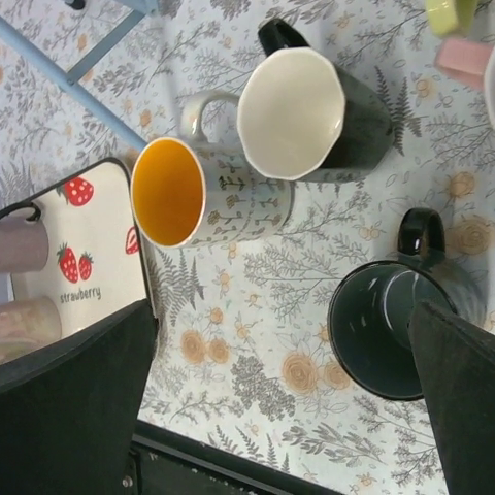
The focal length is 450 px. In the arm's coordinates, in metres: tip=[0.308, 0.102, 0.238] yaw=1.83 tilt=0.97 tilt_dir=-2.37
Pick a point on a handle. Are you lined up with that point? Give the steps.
Handle: at (463, 56)
Going straight down, the gripper lands at: (430, 266)
Gap right in the image ≈ 0.024 m
Gap up in the image ≈ 0.115 m
Image right, in the arm's axes = (cos(yaw), sin(yaw)) = (cos(1.83), sin(1.83)) = (-0.256, 0.967)
Image up, in the arm's axes = (-sin(yaw), cos(yaw)) = (-0.967, -0.256)
Move = gap right × image right + gap up × image up = 0.024 × (-0.256, 0.967) + 0.115 × (-0.967, -0.256) = (-0.117, -0.006) m
Target = tip + move = (0.308, 0.102) + (-0.117, -0.006) = (0.191, 0.096) m
Length of the move = √((-0.117)² + (-0.006)²) = 0.117 m
Lined up (within 0.02 m)? 0.117 ≥ 0.02, so no
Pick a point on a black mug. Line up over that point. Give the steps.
Black mug: at (314, 119)
Going straight down, the gripper lands at: (430, 266)
Gap right in the image ≈ -0.076 m
Gap up in the image ≈ 0.098 m
Image right, in the arm's axes = (cos(yaw), sin(yaw)) = (cos(1.83), sin(1.83)) = (-0.256, 0.967)
Image up, in the arm's axes = (-sin(yaw), cos(yaw)) = (-0.967, -0.256)
Move = gap right × image right + gap up × image up = -0.076 × (-0.256, 0.967) + 0.098 × (-0.967, -0.256) = (-0.075, -0.099) m
Target = tip + move = (0.308, 0.102) + (-0.075, -0.099) = (0.233, 0.003) m
Length of the move = √((-0.075)² + (-0.099)²) = 0.124 m
Lined up already (within 0.02 m)? 0.124 ≥ 0.02, so no
